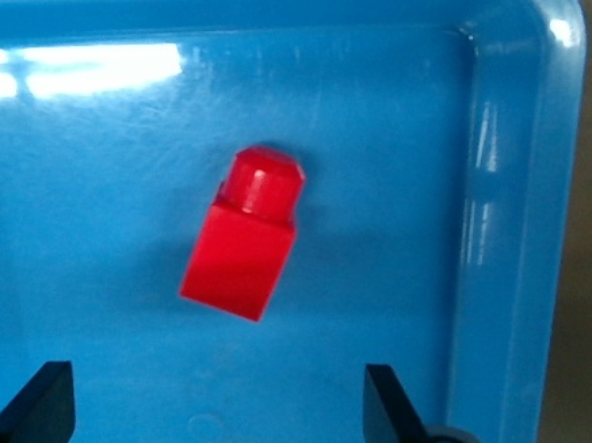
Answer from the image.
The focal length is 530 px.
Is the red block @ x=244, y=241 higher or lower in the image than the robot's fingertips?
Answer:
The red block @ x=244, y=241 is higher in the image.
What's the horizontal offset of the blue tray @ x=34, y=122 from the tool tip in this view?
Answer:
Just about 7.4 centimeters left.
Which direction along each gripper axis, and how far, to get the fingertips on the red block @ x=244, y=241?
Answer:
Go 0.8 centimeters right, 4.6 centimeters up and 2.1 centimeters forward.
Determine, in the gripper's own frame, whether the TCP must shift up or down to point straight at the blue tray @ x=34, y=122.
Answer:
Go up.
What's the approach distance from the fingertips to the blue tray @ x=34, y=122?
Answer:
About 4.7 centimeters.
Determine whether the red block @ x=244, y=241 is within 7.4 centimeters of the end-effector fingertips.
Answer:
Yes
